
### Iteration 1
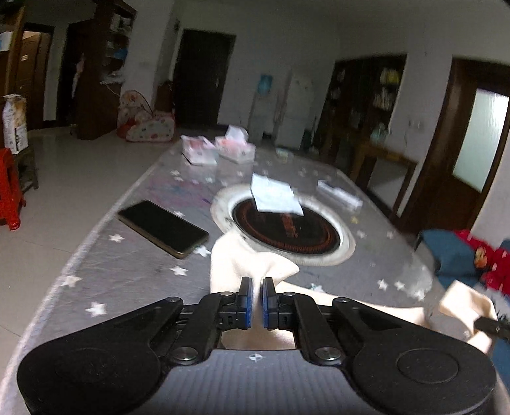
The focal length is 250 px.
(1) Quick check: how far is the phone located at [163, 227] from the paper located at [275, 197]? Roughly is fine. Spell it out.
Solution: one foot
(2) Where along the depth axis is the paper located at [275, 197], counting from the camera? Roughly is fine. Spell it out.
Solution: two feet

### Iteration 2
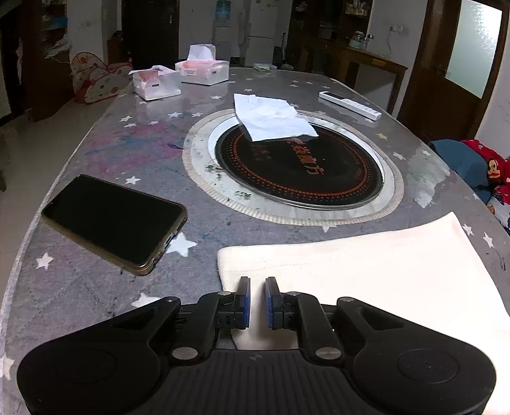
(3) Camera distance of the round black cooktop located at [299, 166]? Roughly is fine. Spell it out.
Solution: one foot
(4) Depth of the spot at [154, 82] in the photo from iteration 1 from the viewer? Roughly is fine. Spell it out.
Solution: eleven feet

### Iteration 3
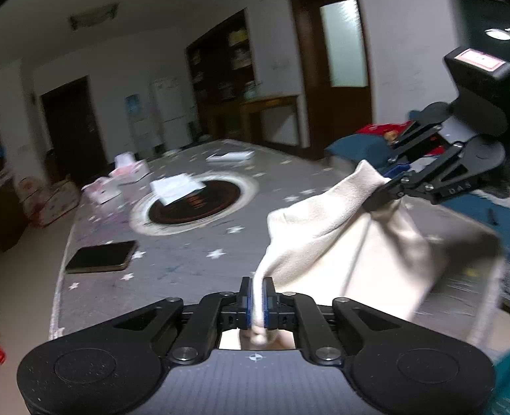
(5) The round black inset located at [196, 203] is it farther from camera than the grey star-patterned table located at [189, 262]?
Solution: yes
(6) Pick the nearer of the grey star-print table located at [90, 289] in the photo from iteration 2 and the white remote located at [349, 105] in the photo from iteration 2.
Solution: the grey star-print table

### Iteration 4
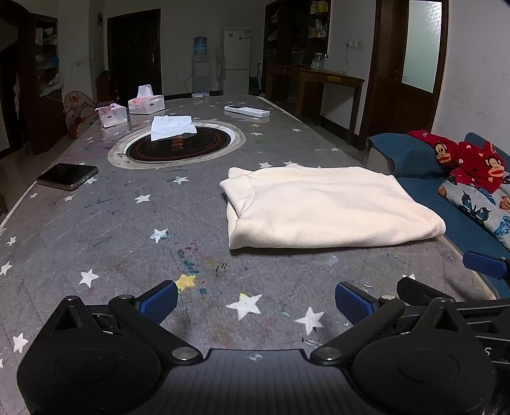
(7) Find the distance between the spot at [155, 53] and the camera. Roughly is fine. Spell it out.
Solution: twelve feet
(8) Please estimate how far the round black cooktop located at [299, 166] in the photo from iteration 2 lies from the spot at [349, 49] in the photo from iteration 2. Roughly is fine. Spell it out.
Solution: six feet
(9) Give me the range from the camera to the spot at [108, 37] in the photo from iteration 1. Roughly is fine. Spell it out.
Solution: eight feet
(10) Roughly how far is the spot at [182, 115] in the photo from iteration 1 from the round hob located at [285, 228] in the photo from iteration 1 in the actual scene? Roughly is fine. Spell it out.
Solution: fifteen feet
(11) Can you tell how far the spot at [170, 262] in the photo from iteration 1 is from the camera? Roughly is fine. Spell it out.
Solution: one foot
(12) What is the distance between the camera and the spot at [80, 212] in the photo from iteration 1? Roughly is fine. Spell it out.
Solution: five feet
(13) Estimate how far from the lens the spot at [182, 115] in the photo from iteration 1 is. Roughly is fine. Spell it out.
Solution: fifteen feet
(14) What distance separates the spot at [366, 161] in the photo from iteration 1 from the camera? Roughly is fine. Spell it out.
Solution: ten feet
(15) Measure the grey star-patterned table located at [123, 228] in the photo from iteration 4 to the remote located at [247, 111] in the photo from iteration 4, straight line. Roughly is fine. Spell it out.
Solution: two feet
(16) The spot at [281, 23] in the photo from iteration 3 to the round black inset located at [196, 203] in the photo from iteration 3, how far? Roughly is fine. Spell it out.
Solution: nine feet
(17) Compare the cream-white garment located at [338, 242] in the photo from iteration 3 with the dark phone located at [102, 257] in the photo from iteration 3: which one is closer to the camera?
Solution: the cream-white garment
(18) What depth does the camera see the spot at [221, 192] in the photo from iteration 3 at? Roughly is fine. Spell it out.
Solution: two feet
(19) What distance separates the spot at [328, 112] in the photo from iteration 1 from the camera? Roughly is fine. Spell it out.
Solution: fifteen feet
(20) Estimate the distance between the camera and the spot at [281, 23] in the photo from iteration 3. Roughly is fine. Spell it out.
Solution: seven feet
